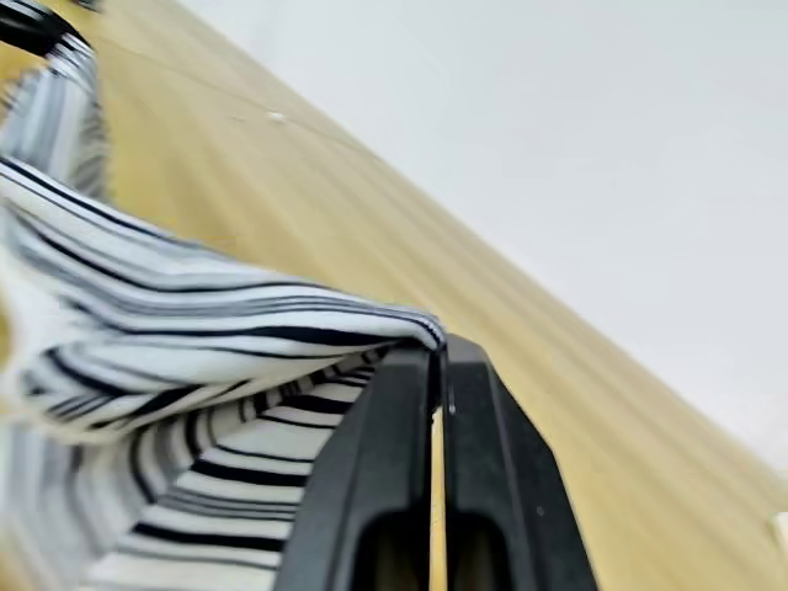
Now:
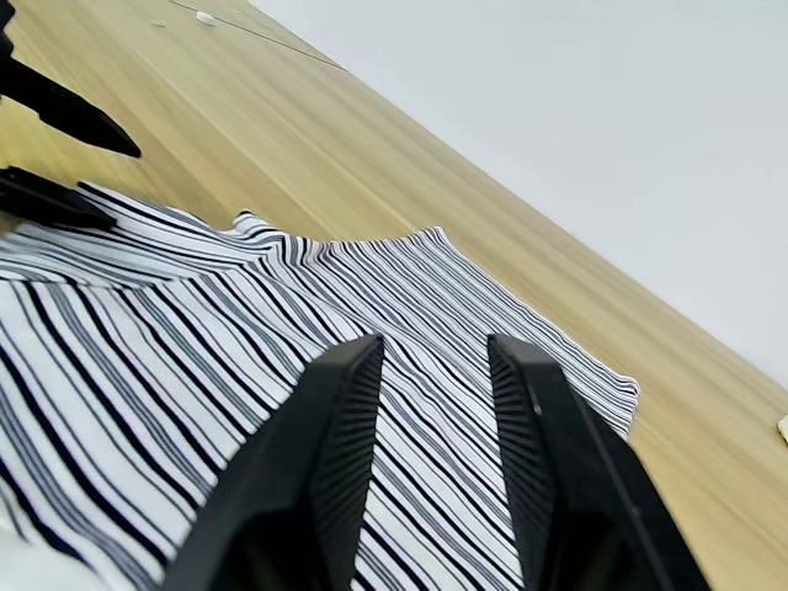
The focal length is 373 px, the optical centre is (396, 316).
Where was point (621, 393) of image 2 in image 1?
hidden
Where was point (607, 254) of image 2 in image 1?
[600, 324]
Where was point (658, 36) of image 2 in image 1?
[637, 136]
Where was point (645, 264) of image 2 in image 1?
[637, 335]
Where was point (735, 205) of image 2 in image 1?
[719, 282]
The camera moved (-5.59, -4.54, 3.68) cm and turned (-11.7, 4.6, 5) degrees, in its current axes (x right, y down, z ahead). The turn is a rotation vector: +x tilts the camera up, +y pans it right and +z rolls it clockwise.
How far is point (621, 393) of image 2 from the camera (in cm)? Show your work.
Match in image 1: hidden, so can't triangulate
Depth by eye ≈ 36.6 cm
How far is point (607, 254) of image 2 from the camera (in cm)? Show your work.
Match in image 1: (600, 324)
Lens distortion: small
Corrected for the turn = (600, 324) rotated by (11.7, -4.6, -5) degrees = (563, 232)
Parallax in x = 563 - 607 = -44 px
Pixels from centre = 563 - 396 = 167 px
Depth = (focal length × move right - pixels from centre × move ahead) / parallax = (373 × (-5.59) - 167 × 3.68) / (-44) = (-2085.07 - 614.56) / (-44) = -2699.63 / (-44) = 61.4 cm
